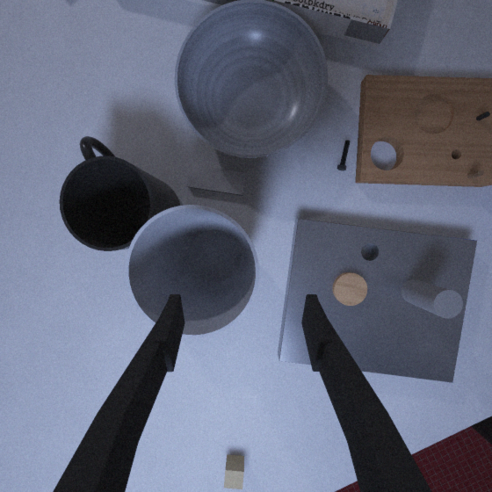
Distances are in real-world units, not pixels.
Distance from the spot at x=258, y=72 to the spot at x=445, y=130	22.4 cm
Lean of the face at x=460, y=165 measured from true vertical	90 degrees
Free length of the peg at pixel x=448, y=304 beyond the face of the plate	5.6 cm
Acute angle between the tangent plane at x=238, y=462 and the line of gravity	0 degrees
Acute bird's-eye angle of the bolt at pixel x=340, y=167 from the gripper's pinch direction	79 degrees
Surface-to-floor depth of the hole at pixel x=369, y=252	1.7 cm
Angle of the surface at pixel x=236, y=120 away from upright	89 degrees
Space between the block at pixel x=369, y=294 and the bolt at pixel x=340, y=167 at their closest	6.4 cm
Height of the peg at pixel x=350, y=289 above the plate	0.7 cm
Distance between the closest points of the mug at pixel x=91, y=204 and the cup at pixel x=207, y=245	0.9 cm
